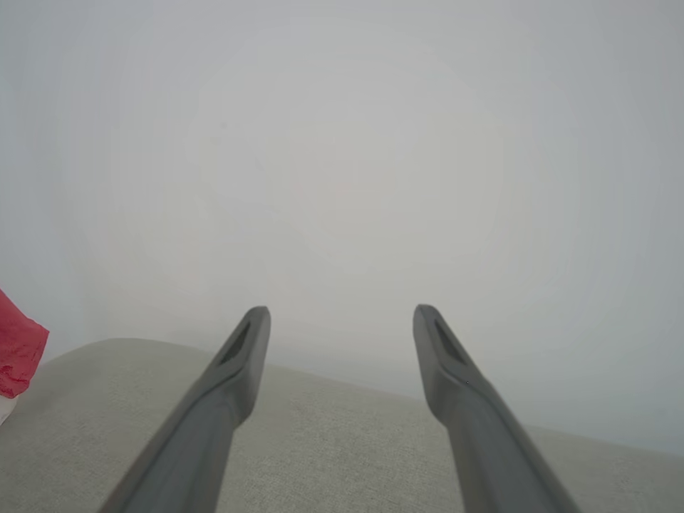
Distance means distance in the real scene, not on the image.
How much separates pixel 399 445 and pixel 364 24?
1.636 feet

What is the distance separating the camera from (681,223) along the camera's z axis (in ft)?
1.299

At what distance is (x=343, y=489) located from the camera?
307 millimetres

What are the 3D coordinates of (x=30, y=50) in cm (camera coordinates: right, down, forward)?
(-63.4, -42.0, 68.3)

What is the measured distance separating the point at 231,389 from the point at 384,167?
453 mm

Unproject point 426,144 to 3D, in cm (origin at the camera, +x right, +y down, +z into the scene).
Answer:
(11.2, -14.7, 47.0)

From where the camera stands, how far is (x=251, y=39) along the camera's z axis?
51.2 cm

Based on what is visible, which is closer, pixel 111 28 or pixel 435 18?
pixel 435 18

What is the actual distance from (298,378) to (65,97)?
2.393 ft

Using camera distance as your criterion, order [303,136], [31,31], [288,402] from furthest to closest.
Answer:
1. [31,31]
2. [303,136]
3. [288,402]

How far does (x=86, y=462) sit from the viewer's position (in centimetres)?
33.8

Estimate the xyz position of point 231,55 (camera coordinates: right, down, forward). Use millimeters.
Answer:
(-167, -306, 531)

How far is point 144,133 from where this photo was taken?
63.7cm

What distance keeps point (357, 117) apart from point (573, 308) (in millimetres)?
385

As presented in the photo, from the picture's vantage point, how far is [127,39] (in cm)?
58.9

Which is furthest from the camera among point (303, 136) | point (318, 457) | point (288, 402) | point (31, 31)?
point (31, 31)

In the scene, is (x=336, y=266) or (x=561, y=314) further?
(x=336, y=266)

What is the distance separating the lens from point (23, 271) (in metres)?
0.826

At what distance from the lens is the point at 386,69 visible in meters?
0.460

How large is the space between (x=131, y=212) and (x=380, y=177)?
0.534 m

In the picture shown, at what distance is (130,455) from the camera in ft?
1.130

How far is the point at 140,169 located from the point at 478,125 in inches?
23.62
